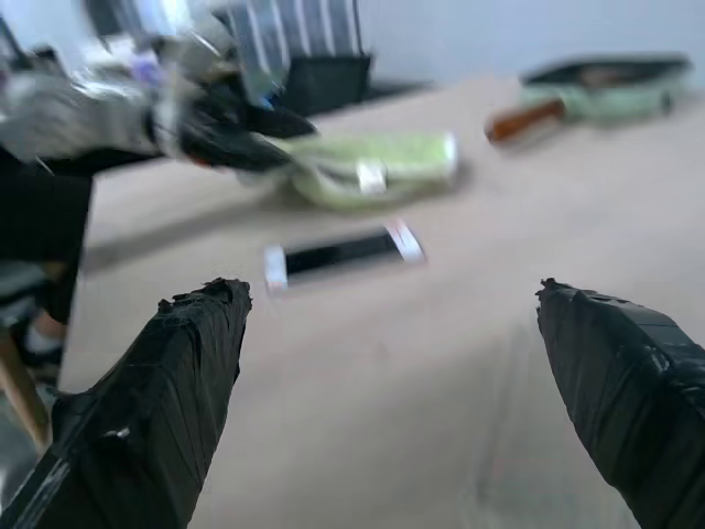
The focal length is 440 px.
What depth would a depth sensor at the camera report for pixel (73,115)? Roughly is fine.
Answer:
Around 37 centimeters.
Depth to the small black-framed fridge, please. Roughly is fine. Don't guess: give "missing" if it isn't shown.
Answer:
missing
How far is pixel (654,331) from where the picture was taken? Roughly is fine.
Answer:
Around 7 centimeters.
